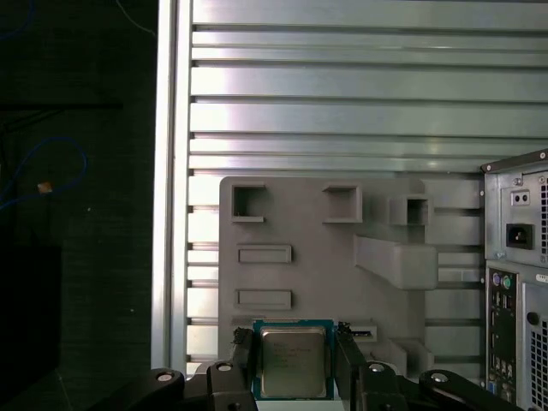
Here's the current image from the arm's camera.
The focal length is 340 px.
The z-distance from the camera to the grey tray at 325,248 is 14 inches.
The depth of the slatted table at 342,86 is 15 inches.
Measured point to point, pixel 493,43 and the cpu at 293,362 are 16 inches apart.
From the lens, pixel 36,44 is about 48 inches away.
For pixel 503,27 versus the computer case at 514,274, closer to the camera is the computer case at 514,274.
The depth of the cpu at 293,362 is 6 inches.
